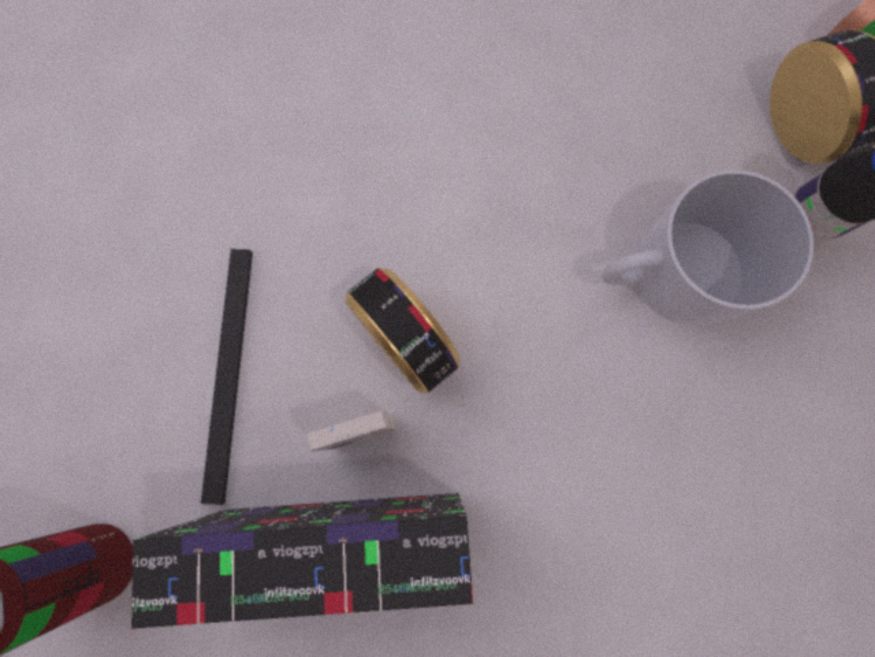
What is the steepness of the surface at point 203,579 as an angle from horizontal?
0°.
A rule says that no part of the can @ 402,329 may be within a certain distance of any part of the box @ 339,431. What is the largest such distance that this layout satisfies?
0.9in.
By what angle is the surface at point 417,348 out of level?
29°.
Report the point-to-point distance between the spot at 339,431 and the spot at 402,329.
2.8in.
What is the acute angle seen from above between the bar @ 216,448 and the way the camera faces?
4°.
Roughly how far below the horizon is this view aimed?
80°.
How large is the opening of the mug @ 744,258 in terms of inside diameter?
3.3in.
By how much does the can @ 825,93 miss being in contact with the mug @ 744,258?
2.7in.
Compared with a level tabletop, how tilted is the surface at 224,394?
0°.
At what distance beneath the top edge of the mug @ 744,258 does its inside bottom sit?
3.0in.
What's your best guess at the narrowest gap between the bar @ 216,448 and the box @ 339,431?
2.7in.
